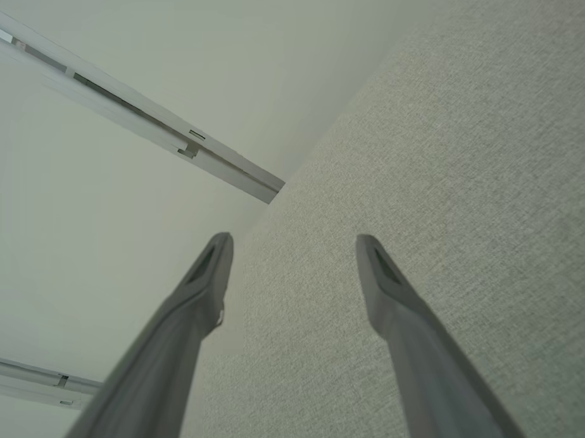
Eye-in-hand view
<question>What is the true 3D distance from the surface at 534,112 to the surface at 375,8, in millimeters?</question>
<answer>546 millimeters</answer>
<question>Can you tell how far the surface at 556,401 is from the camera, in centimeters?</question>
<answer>11.9 centimeters</answer>
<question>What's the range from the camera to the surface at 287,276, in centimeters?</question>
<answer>30.6 centimeters</answer>
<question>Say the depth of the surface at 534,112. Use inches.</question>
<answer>7.0 inches</answer>
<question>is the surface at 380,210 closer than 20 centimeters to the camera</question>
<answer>no</answer>
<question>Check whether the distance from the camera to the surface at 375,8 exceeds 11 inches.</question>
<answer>yes</answer>
